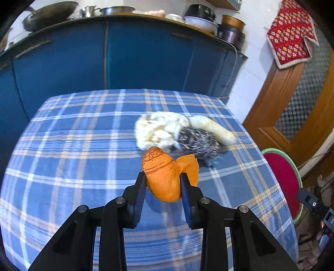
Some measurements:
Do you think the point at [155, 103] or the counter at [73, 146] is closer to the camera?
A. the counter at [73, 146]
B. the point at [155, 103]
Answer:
A
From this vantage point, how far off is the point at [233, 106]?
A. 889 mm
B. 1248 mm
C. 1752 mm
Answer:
B
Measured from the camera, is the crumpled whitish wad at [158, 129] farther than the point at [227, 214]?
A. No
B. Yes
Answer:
B
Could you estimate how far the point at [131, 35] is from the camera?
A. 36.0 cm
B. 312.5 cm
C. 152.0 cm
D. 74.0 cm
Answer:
A
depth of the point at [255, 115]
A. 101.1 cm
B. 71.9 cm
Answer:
A
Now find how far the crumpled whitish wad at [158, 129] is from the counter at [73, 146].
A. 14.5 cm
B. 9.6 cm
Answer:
A
